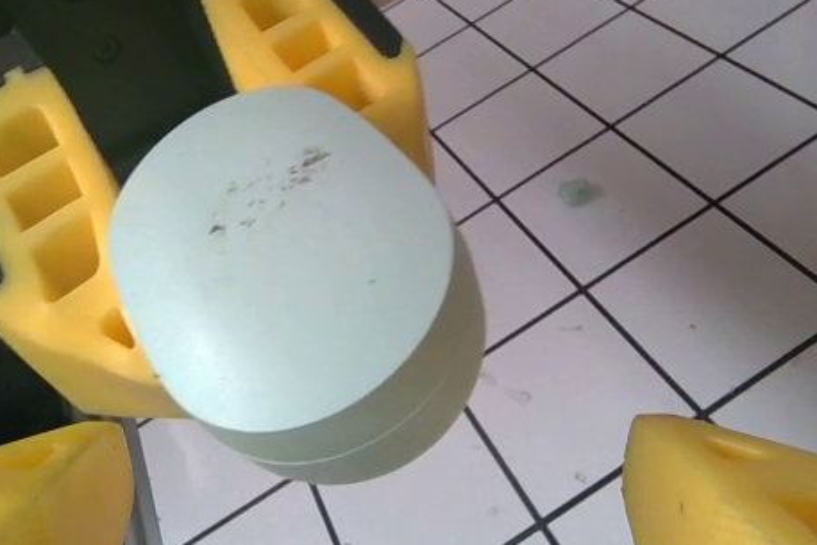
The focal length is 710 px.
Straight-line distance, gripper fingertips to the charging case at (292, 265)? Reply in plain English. From the fingertips, the distance to the charging case at (292, 265) comes to 3.1 cm.
